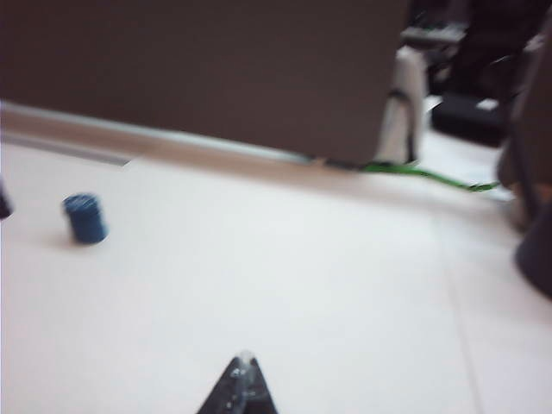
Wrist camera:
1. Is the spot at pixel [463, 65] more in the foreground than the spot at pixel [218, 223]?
no
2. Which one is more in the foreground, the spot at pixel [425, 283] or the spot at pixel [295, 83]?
That would be the spot at pixel [425, 283].
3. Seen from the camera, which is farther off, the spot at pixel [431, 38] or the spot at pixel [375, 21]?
The spot at pixel [431, 38] lies farther out.
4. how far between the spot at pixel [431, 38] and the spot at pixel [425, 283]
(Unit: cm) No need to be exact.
About 400 cm.
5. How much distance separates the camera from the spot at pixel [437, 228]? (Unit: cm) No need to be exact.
I'd estimate 61 cm.
